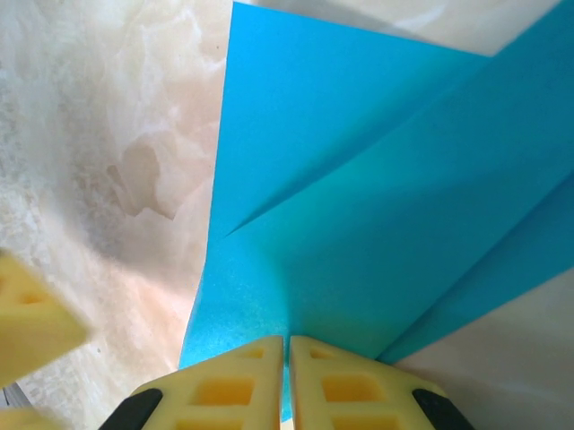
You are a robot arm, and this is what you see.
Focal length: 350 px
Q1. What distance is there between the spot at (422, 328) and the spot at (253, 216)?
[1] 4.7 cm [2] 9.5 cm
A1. [1] 4.7 cm

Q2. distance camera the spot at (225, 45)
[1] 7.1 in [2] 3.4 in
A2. [2] 3.4 in

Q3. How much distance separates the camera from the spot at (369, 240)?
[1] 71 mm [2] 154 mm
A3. [1] 71 mm

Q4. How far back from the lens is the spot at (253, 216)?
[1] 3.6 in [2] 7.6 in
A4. [1] 3.6 in

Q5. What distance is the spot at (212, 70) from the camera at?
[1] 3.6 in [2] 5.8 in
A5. [1] 3.6 in

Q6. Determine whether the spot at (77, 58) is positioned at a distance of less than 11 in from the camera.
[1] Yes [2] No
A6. [1] Yes

